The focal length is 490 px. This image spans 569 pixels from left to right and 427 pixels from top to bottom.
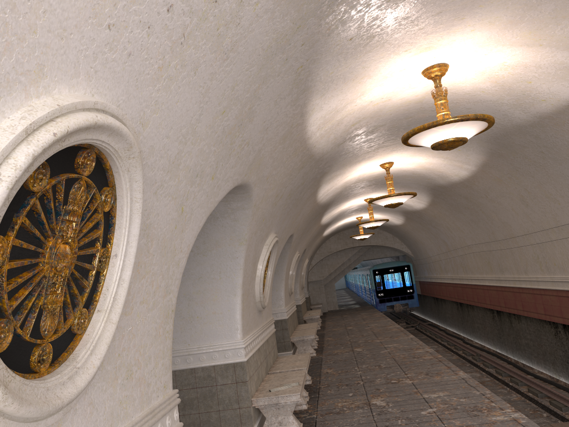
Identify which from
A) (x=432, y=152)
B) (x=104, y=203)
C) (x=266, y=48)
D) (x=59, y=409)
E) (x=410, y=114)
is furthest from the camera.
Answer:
(x=432, y=152)

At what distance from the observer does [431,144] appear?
18.0 ft

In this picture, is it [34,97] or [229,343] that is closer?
[34,97]

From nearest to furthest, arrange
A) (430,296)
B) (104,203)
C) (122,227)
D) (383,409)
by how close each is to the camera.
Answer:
(104,203)
(122,227)
(383,409)
(430,296)

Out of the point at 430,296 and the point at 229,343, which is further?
the point at 430,296

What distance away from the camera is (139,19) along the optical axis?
1916mm

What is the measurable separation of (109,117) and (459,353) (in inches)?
607

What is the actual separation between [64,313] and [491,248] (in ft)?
40.7

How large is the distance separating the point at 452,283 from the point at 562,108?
41.9 ft

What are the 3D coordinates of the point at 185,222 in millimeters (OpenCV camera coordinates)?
(-687, 63, 3411)

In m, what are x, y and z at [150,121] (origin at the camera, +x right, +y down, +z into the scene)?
(-0.65, -0.44, 2.38)

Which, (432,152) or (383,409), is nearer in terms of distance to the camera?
(383,409)

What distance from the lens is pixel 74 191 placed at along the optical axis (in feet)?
6.20

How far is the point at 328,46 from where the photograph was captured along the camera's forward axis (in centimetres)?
395

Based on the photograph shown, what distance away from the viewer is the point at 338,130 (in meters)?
6.56

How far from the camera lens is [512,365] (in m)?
12.4

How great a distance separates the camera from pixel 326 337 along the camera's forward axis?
15115 millimetres

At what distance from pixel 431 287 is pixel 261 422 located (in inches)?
666

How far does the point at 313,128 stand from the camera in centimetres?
566

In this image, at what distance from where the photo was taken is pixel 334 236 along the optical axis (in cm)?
2464

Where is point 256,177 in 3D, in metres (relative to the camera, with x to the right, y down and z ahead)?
(-0.28, -0.37, 4.99)

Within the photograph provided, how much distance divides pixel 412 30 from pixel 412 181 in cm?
819

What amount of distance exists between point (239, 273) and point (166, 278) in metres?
2.85
